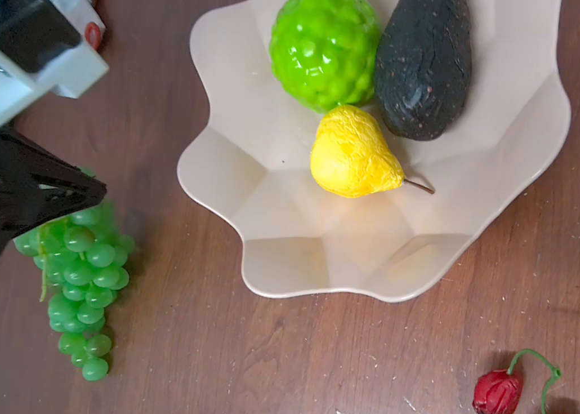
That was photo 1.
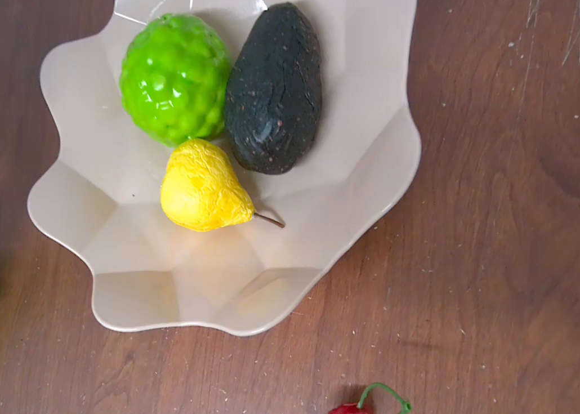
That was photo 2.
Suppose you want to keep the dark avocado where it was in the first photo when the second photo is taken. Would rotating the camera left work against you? no
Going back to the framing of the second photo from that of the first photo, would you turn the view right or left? right
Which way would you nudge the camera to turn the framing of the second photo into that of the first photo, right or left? left
